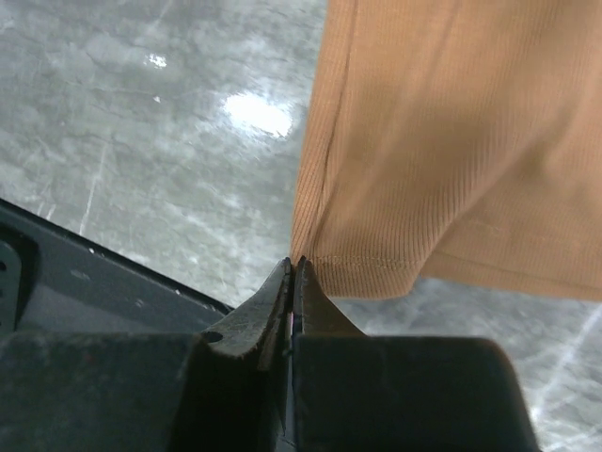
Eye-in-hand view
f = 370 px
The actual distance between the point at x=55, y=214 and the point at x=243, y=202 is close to 9.7cm.
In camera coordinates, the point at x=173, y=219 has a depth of 17.0cm.
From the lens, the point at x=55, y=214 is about 17.9cm away.
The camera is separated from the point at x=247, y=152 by 15.2cm.
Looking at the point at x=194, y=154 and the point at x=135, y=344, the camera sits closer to the point at x=135, y=344.
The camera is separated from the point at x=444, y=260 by 15.6cm.
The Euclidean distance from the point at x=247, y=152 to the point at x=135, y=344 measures 12.5cm.
